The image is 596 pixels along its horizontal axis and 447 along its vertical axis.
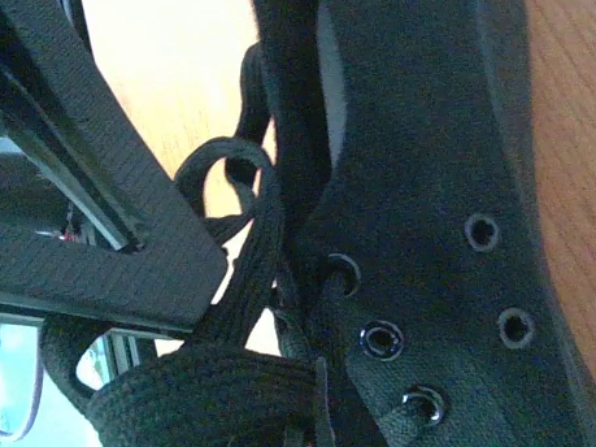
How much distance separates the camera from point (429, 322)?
11.1 cm

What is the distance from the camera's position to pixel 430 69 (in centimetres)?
12.2

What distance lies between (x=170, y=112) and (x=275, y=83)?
17.6 cm

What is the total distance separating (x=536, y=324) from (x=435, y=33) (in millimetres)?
72

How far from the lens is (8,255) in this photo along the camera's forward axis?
0.243ft

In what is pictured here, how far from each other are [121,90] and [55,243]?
0.988 ft

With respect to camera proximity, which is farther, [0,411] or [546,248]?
[0,411]

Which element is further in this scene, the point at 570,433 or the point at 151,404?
the point at 570,433

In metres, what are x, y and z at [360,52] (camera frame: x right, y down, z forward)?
(0.016, -0.043, 0.125)

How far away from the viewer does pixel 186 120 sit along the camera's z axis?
0.924 feet

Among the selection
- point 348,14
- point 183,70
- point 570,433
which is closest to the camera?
point 570,433

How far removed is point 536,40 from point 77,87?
0.12m

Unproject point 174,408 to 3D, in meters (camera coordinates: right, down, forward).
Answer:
(-0.018, 0.028, 0.077)

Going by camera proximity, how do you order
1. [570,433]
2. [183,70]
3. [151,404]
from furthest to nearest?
[183,70], [570,433], [151,404]

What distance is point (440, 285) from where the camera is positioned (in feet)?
0.37

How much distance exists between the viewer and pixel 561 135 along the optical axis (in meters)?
0.13

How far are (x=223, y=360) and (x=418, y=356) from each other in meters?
0.05

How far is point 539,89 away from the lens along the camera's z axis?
0.445 feet

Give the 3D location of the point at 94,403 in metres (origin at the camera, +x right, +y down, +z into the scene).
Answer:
(-0.033, 0.029, 0.084)

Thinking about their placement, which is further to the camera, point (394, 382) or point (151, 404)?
point (394, 382)

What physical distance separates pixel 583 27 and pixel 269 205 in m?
0.09

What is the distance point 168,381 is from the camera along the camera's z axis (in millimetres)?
78

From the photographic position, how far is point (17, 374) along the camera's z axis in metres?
0.61
